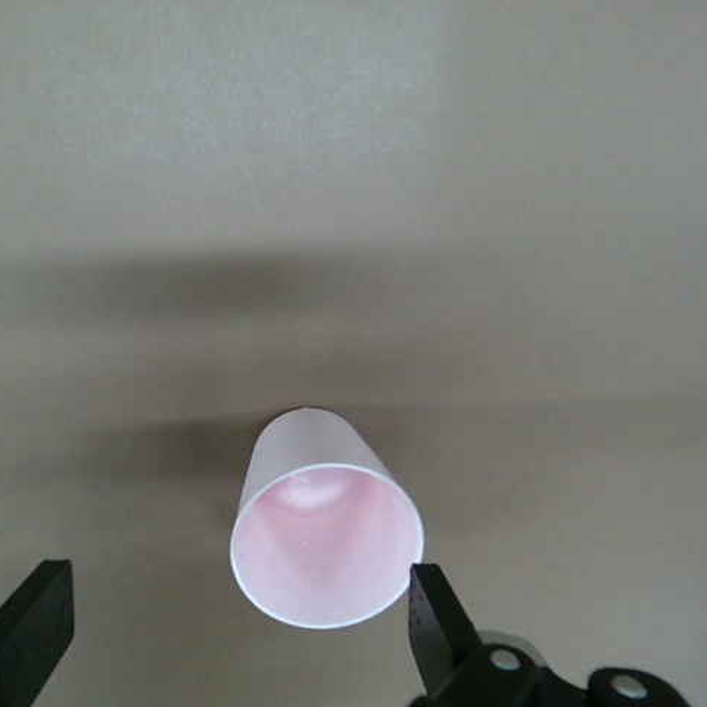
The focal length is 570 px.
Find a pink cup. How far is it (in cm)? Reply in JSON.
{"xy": [326, 544], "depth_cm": 28.3}
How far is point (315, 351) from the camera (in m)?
0.285
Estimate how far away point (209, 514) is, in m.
0.310
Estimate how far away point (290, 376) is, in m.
0.288
